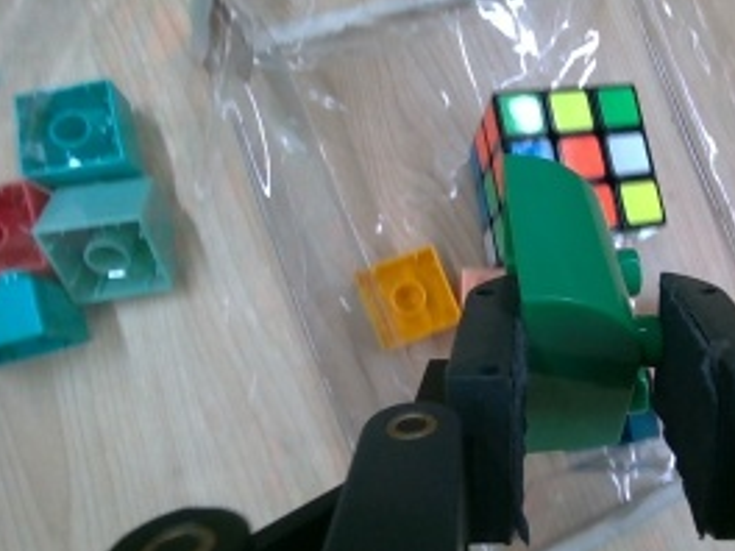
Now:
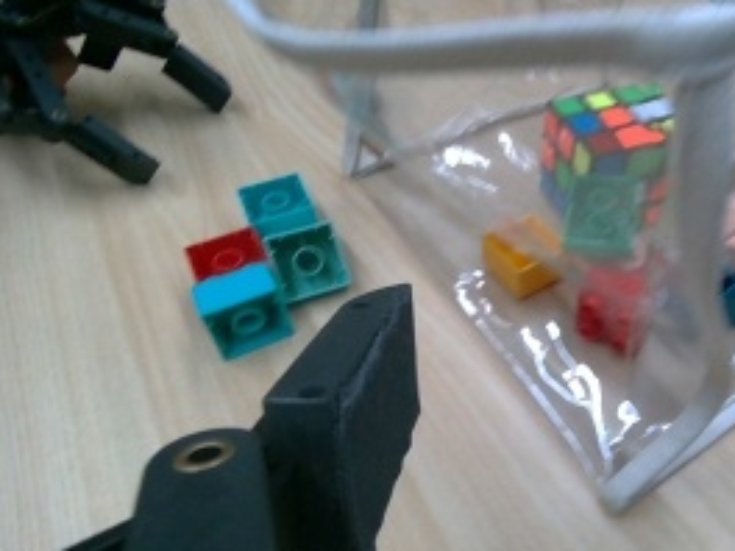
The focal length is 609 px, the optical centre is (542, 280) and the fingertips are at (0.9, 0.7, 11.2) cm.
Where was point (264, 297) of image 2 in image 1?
[25, 339]
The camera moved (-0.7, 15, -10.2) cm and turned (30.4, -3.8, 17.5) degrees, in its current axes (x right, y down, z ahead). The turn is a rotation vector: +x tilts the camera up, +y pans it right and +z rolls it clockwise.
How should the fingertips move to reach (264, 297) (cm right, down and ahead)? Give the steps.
In image 1: (25, 339)
Lens distortion: small
Without the rotation = (25, 339) rotated by (-30.4, 3.8, -17.5) degrees = (52, 909)
Shift in y = 909 − 297 = 612 px
Pixels from centre = 909 − 280 = 629 px
Depth = (focal length × move down − pixels from centre × move ahead) ÷ shift = (609 × 15 − 629 × (-10.2)) ÷ 612 = (9135 − (-6415.8)) ÷ 612 = 15550.8 ÷ 612 = 25.4 cm
Right of the camera = (x − centre x) × depth ÷ focal length = (264 − 542) × 25.4 ÷ 609 = -11.6 cm
Down from the camera = (y − centre y) × depth ÷ focal length = (297 − 280) × 25.4 ÷ 609 = 0.7 cm
Offset = (right, down, depth) − fingertips = (-11.6, 0.7, 25.4) − (0.9, 0.7, 11.2) = (-12.5, 0.0, 14.2) cm
Would the fingertips close on that exact spot? no
